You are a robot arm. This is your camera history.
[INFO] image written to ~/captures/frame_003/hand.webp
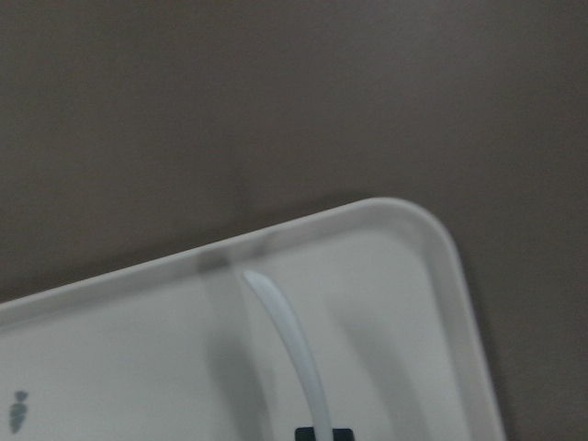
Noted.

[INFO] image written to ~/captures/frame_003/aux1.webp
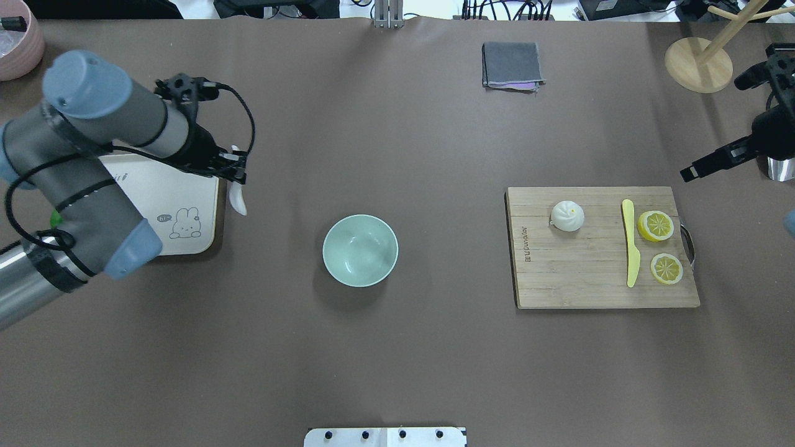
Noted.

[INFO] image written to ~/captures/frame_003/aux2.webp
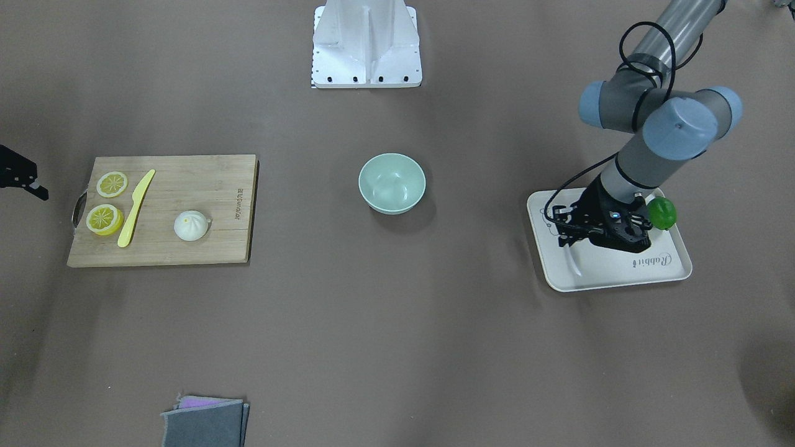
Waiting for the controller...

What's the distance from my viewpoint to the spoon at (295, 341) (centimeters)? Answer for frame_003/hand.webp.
About 21.0 centimeters from the camera.
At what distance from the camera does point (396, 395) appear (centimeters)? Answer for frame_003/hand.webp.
The depth is 21.8 centimeters.
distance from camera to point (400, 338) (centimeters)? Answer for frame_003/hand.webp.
The depth is 22.1 centimeters.
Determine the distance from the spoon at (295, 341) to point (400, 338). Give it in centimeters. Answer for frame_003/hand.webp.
5.6 centimeters or so.
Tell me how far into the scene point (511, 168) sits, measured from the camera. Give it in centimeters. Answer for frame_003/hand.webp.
I'd estimate 24.1 centimeters.
